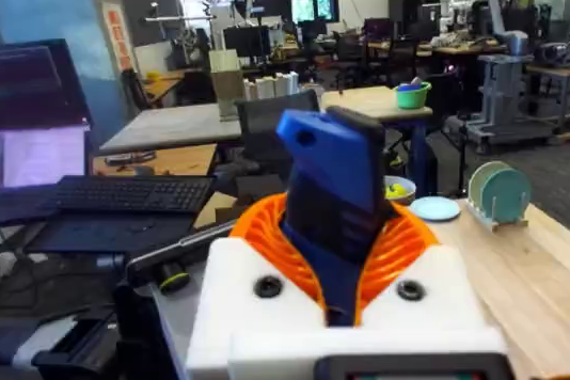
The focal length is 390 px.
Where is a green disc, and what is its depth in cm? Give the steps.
Position in the image: (506, 187)
Endpoints: (493, 219), (517, 171)
Size in pixels = √((517 − 493)² + (219 − 171)²) = 54 px
Real size ≈ 11.3 cm
Depth = focal length × real size / size in pixels = 390 × 11.3 / 54 = 81.6 cm
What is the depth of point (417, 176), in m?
2.106
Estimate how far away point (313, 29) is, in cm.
542.6
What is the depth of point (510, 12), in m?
3.786
